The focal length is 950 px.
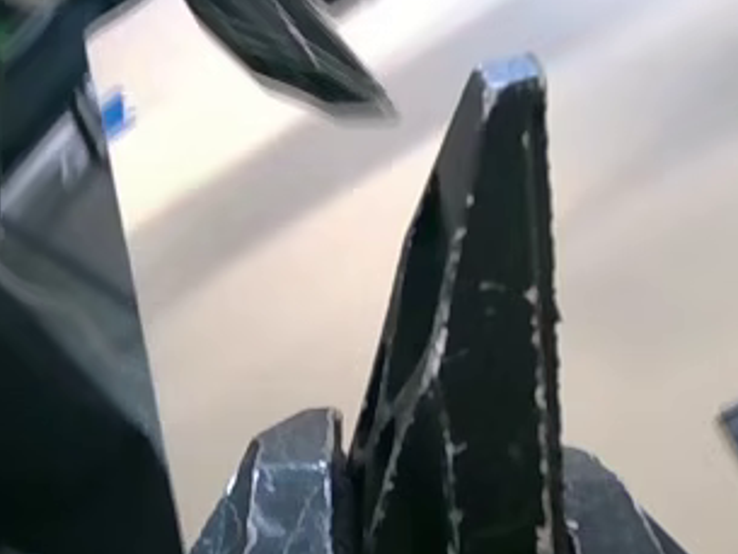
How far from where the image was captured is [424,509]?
6.7 centimetres

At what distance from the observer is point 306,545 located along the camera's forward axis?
0.218 ft

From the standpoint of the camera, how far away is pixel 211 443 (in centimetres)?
31.7

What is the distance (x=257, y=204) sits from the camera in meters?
0.396

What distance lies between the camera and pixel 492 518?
6.4cm

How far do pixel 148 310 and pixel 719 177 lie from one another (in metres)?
0.220

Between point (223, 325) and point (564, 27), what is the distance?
170mm

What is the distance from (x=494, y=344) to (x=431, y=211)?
12 millimetres

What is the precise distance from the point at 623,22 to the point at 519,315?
310 millimetres

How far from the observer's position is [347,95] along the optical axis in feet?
0.698

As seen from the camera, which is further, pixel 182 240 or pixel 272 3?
pixel 182 240

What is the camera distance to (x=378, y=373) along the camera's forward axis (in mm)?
77

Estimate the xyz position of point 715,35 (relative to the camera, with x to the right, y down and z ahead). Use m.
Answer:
(0.114, -0.079, 0.320)

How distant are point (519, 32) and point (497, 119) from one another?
1.073 feet

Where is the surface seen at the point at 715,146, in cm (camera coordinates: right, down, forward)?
(10.3, -3.8, 28.8)

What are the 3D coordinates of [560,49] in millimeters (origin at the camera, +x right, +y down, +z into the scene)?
(70, -83, 357)

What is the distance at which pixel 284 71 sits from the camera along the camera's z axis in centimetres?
21.9

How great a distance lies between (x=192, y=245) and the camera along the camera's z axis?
1.313ft

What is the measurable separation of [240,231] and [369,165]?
0.060 metres
